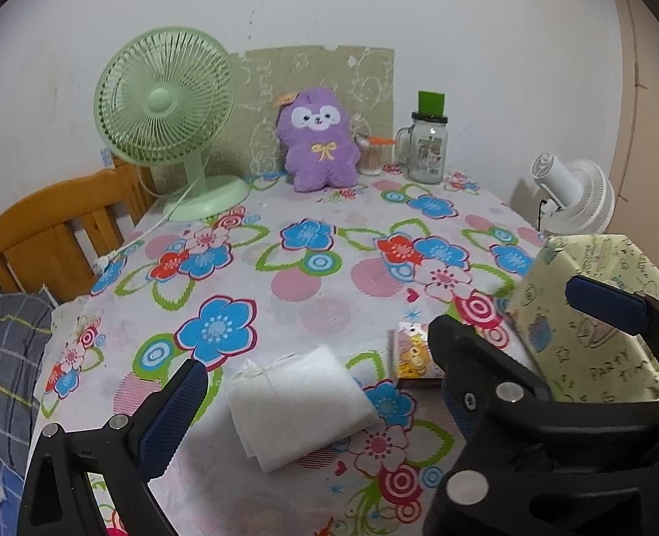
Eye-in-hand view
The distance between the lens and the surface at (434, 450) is 15.6cm.
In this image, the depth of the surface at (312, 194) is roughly 49.0cm.
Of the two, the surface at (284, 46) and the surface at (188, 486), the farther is the surface at (284, 46).
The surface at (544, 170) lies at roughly 55.8cm from the camera.
